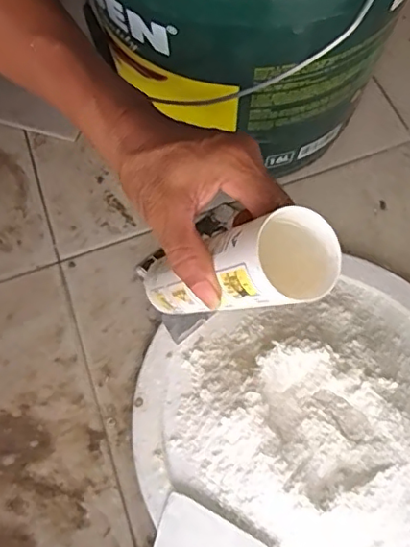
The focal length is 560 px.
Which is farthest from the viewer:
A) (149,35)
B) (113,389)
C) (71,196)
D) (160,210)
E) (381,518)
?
(71,196)

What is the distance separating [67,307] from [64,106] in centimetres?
25.2

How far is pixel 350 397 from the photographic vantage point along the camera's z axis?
1.625 ft

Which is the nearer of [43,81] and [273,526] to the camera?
[43,81]

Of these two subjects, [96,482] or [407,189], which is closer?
[96,482]

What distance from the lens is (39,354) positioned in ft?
1.798

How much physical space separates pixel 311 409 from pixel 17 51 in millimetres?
364

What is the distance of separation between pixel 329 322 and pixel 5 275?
12.67 inches

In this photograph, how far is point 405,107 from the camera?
0.634 m

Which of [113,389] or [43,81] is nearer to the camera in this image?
[43,81]

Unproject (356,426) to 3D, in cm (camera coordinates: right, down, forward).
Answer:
(12.1, 11.9, 48.9)

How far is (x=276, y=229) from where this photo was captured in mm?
317

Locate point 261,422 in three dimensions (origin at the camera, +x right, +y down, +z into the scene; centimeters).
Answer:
(4.3, 11.4, 47.4)

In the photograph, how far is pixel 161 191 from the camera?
1.096ft

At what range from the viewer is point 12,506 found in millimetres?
507

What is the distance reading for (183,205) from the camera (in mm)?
332

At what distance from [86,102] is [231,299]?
15.7cm

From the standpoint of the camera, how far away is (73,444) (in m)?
0.524

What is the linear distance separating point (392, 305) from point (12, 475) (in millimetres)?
370

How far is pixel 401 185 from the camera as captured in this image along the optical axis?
60.7 cm

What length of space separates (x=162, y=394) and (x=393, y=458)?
18.9 cm

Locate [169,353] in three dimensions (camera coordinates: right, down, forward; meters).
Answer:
(-0.033, 0.069, 0.527)

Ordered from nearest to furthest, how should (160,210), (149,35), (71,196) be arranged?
(160,210) < (149,35) < (71,196)
